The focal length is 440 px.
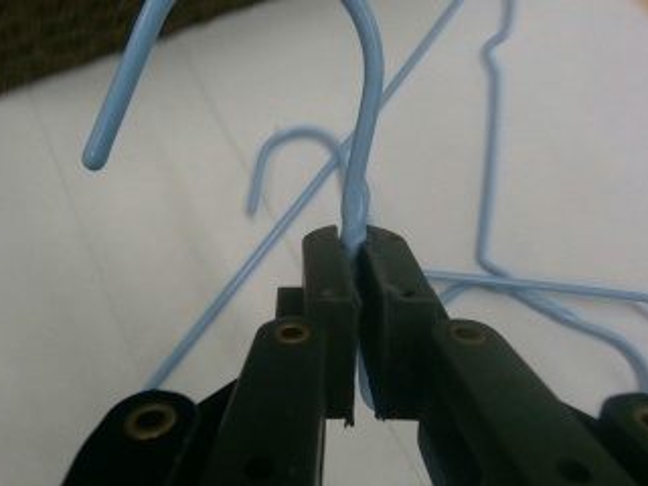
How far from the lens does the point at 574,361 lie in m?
0.221

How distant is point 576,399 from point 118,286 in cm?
23.0

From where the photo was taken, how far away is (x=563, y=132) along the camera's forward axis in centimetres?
26.9

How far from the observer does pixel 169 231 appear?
0.227m

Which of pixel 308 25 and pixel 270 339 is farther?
pixel 308 25

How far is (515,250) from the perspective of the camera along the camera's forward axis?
0.787ft

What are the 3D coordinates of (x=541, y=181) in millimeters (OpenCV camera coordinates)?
(125, -35, 256)

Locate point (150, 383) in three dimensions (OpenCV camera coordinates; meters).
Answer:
(-0.080, 0.065, 0.201)

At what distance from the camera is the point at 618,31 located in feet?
0.987

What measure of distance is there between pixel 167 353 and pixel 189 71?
0.545ft

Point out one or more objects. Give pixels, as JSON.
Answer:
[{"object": "blue hanger", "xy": [363, 122]}]

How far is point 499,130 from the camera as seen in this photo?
0.265 meters

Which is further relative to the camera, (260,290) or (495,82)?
(495,82)

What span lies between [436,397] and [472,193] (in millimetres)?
196

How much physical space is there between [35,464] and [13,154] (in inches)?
6.30

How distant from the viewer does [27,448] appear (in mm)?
188

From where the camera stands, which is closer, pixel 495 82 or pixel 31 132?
pixel 31 132

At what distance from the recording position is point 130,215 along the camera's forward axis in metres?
0.229
